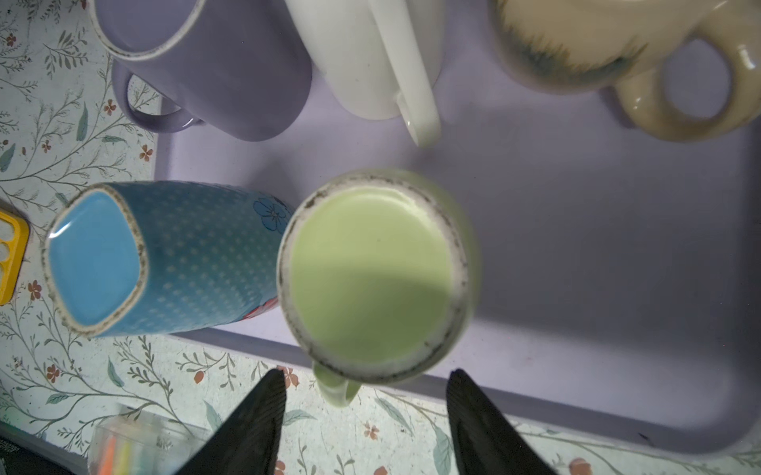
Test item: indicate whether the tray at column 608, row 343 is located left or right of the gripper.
Right.
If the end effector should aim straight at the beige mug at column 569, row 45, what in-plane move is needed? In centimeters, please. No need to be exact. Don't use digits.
Right: nine centimetres and up: ten centimetres.
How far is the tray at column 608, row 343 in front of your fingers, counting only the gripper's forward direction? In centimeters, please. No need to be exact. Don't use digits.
Four centimetres.
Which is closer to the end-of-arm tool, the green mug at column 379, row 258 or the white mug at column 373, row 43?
The green mug.
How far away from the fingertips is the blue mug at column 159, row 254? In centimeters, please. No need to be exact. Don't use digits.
Nine centimetres.
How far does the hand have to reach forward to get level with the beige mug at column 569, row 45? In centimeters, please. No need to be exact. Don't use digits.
Seven centimetres.
